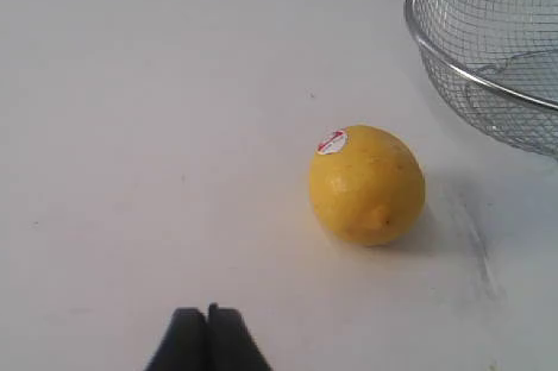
If someone accidentally deleted half the image and the lemon survived, which half went, left or right? Answer in JSON.
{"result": "left"}
Suppose someone pokes the basket @ (491, 18) so it slides left in the picture; does it go away from the centre or toward the centre of the frame? Answer in JSON.
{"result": "toward the centre"}
